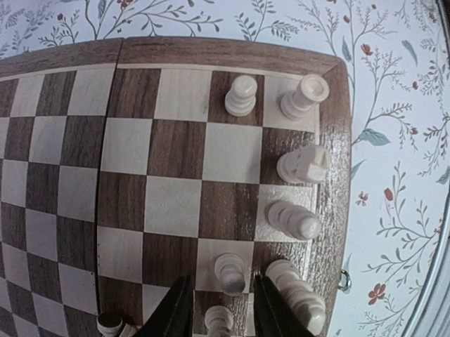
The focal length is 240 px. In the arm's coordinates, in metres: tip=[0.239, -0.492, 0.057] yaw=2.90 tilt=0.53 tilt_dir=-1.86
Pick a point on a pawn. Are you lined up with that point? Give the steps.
Pawn: pixel (219, 321)
Where the gripper would land: (223, 286)
Error right in the image ≈ -0.001 m
Error up in the image ≈ -0.028 m
Image right, in the arm's axes = (cos(yaw), sin(yaw)) = (cos(2.90), sin(2.90)) = (-0.971, 0.239)
Image up, in the arm's axes = (-sin(yaw), cos(yaw)) = (-0.239, -0.971)
Move = error right × image right + error up × image up = -0.001 × (-0.971, 0.239) + (-0.028) × (-0.239, -0.971) = (0.008, 0.027) m
Target = tip + move = (0.239, -0.492) + (0.008, 0.027) = (0.247, -0.465) m
Length of the move = √(0.008² + 0.027²) = 0.028 m
Lined up (within 0.02 m)? 0.028 ≥ 0.02, so no
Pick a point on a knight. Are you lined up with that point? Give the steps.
Knight: pixel (304, 165)
Where the gripper would land: (223, 286)
Error right in the image ≈ 0.033 m
Error up in the image ≈ 0.051 m
Image right, in the arm's axes = (cos(yaw), sin(yaw)) = (cos(2.90), sin(2.90)) = (-0.971, 0.239)
Image up, in the arm's axes = (-sin(yaw), cos(yaw)) = (-0.239, -0.971)
Move = error right × image right + error up × image up = 0.033 × (-0.971, 0.239) + 0.051 × (-0.239, -0.971) = (-0.044, -0.042) m
Target = tip + move = (0.239, -0.492) + (-0.044, -0.042) = (0.195, -0.534) m
Length of the move = √((-0.044)² + (-0.042)²) = 0.061 m
Lined up (within 0.02 m)? 0.061 ≥ 0.02, so no
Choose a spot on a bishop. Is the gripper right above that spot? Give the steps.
Bishop: pixel (291, 219)
Where the gripper would land: (223, 286)
Error right in the image ≈ 0.027 m
Error up in the image ≈ 0.029 m
Image right, in the arm's axes = (cos(yaw), sin(yaw)) = (cos(2.90), sin(2.90)) = (-0.971, 0.239)
Image up, in the arm's axes = (-sin(yaw), cos(yaw)) = (-0.239, -0.971)
Move = error right × image right + error up × image up = 0.027 × (-0.971, 0.239) + 0.029 × (-0.239, -0.971) = (-0.033, -0.022) m
Target = tip + move = (0.239, -0.492) + (-0.033, -0.022) = (0.206, -0.514) m
Length of the move = √((-0.033)² + (-0.022)²) = 0.040 m
Lined up (within 0.02 m)? 0.040 ≥ 0.02, so no
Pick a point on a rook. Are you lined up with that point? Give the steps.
Rook: pixel (304, 97)
Where the gripper would land: (223, 286)
Error right in the image ≈ 0.035 m
Error up in the image ≈ 0.082 m
Image right, in the arm's axes = (cos(yaw), sin(yaw)) = (cos(2.90), sin(2.90)) = (-0.971, 0.239)
Image up, in the arm's axes = (-sin(yaw), cos(yaw)) = (-0.239, -0.971)
Move = error right × image right + error up × image up = 0.035 × (-0.971, 0.239) + 0.082 × (-0.239, -0.971) = (-0.054, -0.071) m
Target = tip + move = (0.239, -0.492) + (-0.054, -0.071) = (0.185, -0.563) m
Length of the move = √((-0.054)² + (-0.071)²) = 0.089 m
Lined up (within 0.02 m)? 0.089 ≥ 0.02, so no
